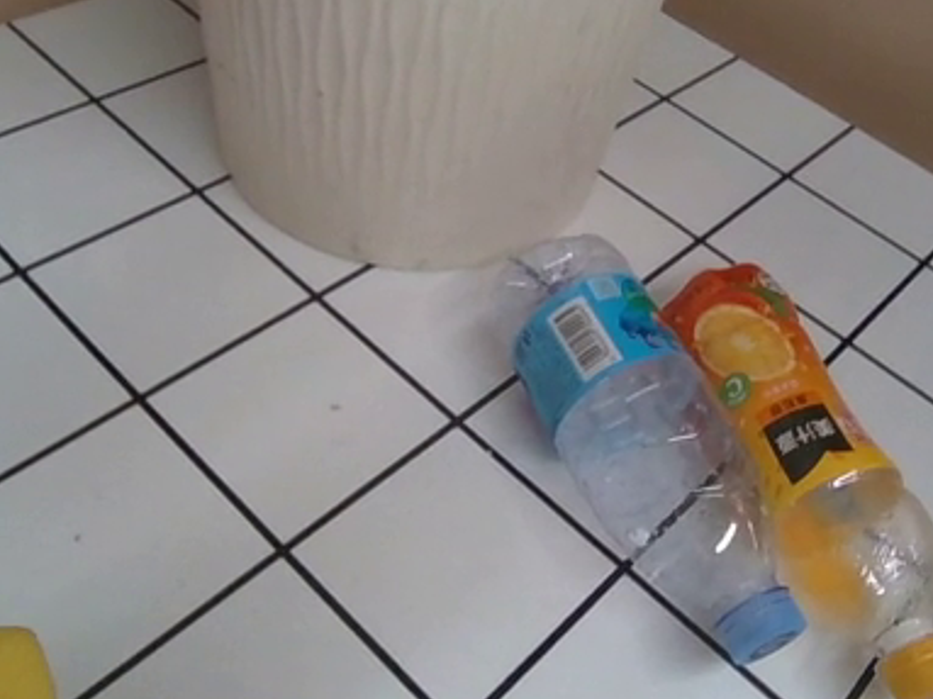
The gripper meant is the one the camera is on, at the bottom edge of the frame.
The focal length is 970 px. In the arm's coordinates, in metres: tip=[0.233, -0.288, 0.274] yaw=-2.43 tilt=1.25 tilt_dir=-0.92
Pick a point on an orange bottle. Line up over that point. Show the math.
Orange bottle: at (809, 471)
Where the gripper would land: below the image
Error right in the image ≈ 0.154 m
Error up in the image ≈ 0.189 m
Image right, in the arm's axes = (cos(yaw), sin(yaw)) = (cos(-2.43), sin(-2.43)) = (-0.757, -0.653)
Image up, in the arm's axes = (-sin(yaw), cos(yaw)) = (0.653, -0.757)
Move = error right × image right + error up × image up = 0.154 × (-0.757, -0.653) + 0.189 × (0.653, -0.757) = (0.007, -0.244) m
New position = tip + move = (0.233, -0.288) + (0.007, -0.244) = (0.240, -0.532) m
Distance to move = √(0.007² + (-0.244)²) = 0.244 m
Lined up before moving (within 0.02 m)? 0.244 ≥ 0.02, so no
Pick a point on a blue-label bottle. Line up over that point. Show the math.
Blue-label bottle: at (639, 432)
Where the gripper would land: below the image
Error right in the image ≈ 0.084 m
Error up in the image ≈ 0.201 m
Image right, in the arm's axes = (cos(yaw), sin(yaw)) = (cos(-2.43), sin(-2.43)) = (-0.757, -0.653)
Image up, in the arm's axes = (-sin(yaw), cos(yaw)) = (0.653, -0.757)
Move = error right × image right + error up × image up = 0.084 × (-0.757, -0.653) + 0.201 × (0.653, -0.757) = (0.068, -0.207) m
New position = tip + move = (0.233, -0.288) + (0.068, -0.207) = (0.301, -0.495) m
Distance to move = √(0.068² + (-0.207)²) = 0.218 m
Lined up before moving (within 0.02 m)? 0.218 ≥ 0.02, so no
